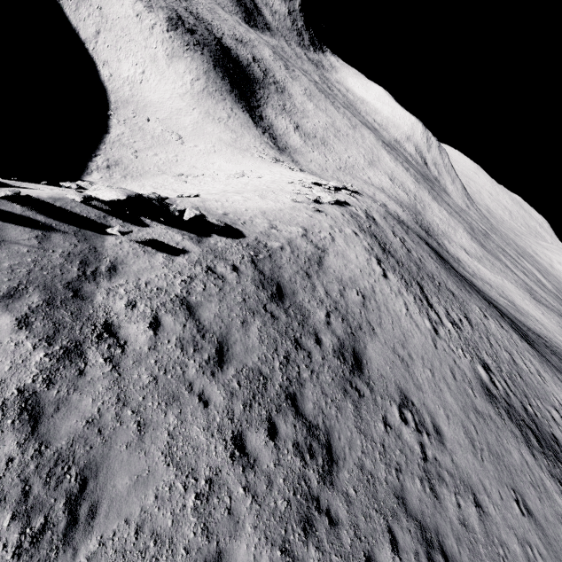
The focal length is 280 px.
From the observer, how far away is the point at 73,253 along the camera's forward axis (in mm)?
8156

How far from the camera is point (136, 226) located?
1068 cm

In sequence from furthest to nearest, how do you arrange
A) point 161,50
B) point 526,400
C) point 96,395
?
point 161,50 > point 526,400 > point 96,395

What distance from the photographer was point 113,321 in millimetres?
7082

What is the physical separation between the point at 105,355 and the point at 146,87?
70.5 meters

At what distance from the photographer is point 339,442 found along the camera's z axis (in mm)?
8226

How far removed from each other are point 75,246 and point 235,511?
26.7 ft

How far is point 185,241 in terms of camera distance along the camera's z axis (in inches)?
438

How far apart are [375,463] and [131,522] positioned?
661 centimetres

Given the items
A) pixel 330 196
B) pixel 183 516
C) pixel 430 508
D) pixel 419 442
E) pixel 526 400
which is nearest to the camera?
pixel 183 516

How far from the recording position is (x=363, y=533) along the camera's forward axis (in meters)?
6.88

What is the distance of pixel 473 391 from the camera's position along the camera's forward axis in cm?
1518

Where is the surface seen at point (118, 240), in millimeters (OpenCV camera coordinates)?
(-5532, -1375, 9635)

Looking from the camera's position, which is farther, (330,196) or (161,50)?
(161,50)

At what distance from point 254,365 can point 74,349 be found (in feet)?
14.6

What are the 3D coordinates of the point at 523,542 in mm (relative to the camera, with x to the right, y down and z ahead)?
(8307, 8972, 9719)

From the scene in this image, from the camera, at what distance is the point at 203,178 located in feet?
137

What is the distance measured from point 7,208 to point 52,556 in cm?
845

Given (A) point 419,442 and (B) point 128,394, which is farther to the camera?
(A) point 419,442

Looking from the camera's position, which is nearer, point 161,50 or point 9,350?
point 9,350

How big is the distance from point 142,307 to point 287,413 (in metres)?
4.98

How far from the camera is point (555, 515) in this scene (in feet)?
38.8

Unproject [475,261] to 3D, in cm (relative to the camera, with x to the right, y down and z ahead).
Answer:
(5329, -524, 7787)
